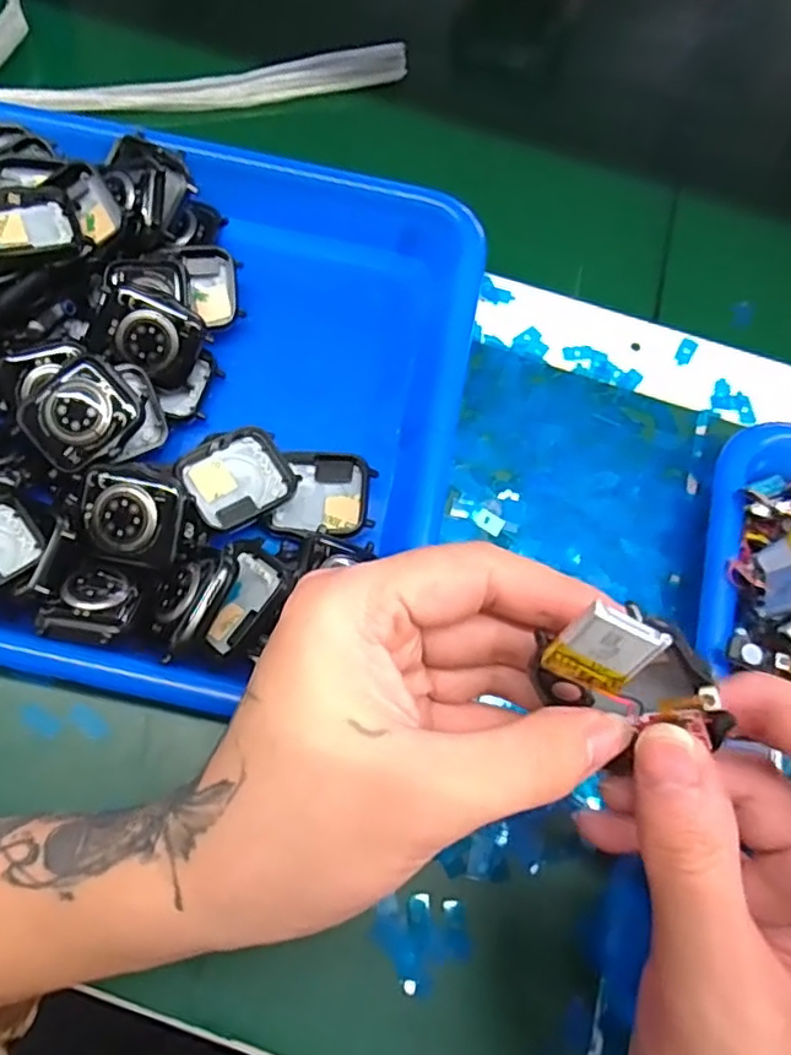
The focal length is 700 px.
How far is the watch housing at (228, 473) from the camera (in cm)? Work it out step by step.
Endpoints: (192, 503), (280, 452)
Actual size ≈ 4.2 cm
Size in pixels = √((280 - 192)² + (503 - 452)²) = 102 px
Distance from the camera = focal length · actual size / size in pixels = 700 · 4.2 / 102 = 28.8 cm
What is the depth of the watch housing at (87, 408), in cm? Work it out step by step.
Endpoints: (38, 451), (124, 381)
Actual size ≈ 4.4 cm
Size in pixels = √((124 - 38)² + (451 - 381)²) = 111 px
Distance from the camera = focal length · actual size / size in pixels = 700 · 4.4 / 111 = 27.7 cm
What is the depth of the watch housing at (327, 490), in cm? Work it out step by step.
Endpoints: (267, 520), (368, 520)
Actual size ≈ 4.3 cm
Size in pixels = 368 - 267 = 101 px
Distance from the camera = focal length · actual size / size in pixels = 700 · 4.3 / 101 = 29.8 cm
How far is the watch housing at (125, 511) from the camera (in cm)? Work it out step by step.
Endpoints: (79, 517), (184, 517)
Actual size ≈ 4.0 cm
Size in pixels = 184 - 79 = 105 px
Distance from the camera = focal length · actual size / size in pixels = 700 · 4.0 / 105 = 26.7 cm
